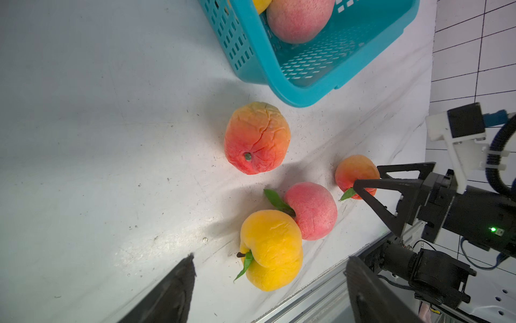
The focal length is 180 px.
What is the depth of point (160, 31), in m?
0.168
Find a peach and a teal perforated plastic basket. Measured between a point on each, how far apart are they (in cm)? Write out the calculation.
Peach: at (257, 139), depth ~ 16.4 cm
Teal perforated plastic basket: at (309, 69), depth ~ 17.6 cm
Gap in the image plane ~ 8.2 cm
Depth gap = 17.6 - 16.4 = 1.2 cm
Total distance = sqrt(gap in the image plane**2 + depth gap**2) = sqrt(8.2**2 + 1.2**2) = 8.3 cm
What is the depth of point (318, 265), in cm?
33.5
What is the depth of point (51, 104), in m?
0.136
